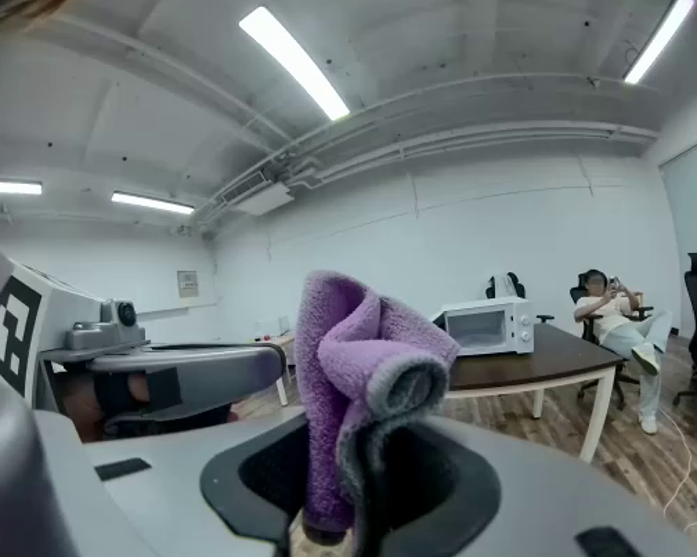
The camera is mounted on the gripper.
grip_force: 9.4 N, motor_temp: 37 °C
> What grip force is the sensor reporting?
9.4 N
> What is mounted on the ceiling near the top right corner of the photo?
A long, lit strip light
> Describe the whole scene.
A gripper holds up a fuzzy purple and grey cloth in a white-walled room with a wood-look floor. Behind it, a white microwave sits on a dark-topped table, and a person sits in an office chair on the right. Pipes and bright strip lights run along the ceiling.
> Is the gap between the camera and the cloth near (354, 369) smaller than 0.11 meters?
yep
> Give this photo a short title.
Gripper holding a purple cloth
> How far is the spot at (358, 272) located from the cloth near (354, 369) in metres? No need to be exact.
3.0 meters
